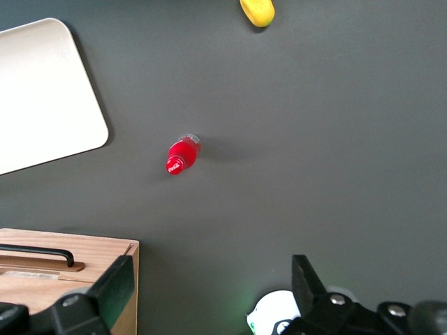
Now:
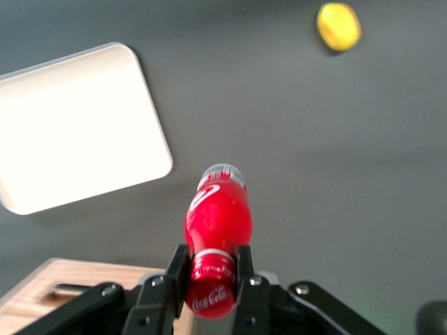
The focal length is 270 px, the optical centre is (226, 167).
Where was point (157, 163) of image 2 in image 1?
[95, 134]
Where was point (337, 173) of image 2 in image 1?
[266, 144]
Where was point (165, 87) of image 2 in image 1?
[99, 61]
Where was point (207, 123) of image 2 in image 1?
[140, 95]
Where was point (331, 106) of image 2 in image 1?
[256, 80]
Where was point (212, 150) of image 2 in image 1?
[147, 121]
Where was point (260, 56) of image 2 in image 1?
[188, 32]
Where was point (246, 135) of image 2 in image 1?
[177, 107]
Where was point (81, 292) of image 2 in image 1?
[17, 252]
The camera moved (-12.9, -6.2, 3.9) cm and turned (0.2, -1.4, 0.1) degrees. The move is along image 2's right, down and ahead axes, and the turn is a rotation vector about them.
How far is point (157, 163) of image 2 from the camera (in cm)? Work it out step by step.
Match in image 1: (95, 134)
Lens distortion: small
With the camera's turn undone = (95, 134) rotated by (-0.2, 1.4, -0.1) degrees = (103, 136)
Disparity in x = 103 − 157 = -54 px
Pixels from centre = 103 − 226 = -123 px
Depth = (focal length × move right − pixels from centre × move ahead) ÷ disparity = (270 × (-12.9) − (-123) × 3.9) ÷ (-54) = (-3483 − (-479.7)) ÷ (-54) = -3003.3 ÷ (-54) = 55.6 cm
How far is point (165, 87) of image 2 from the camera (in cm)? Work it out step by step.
Match in image 1: (99, 61)
Lens distortion: small
With the camera's turn undone = (99, 61) rotated by (-0.2, 1.4, -0.1) degrees = (107, 63)
Disparity in x = 107 − 165 = -58 px
Pixels from centre = 107 − 226 = -119 px
Depth = (focal length × move right − pixels from centre × move ahead) ÷ disparity = (270 × (-12.9) − (-119) × 3.9) ÷ (-58) = (-3483 − (-464.1)) ÷ (-58) = -3018.9 ÷ (-58) = 52.1 cm
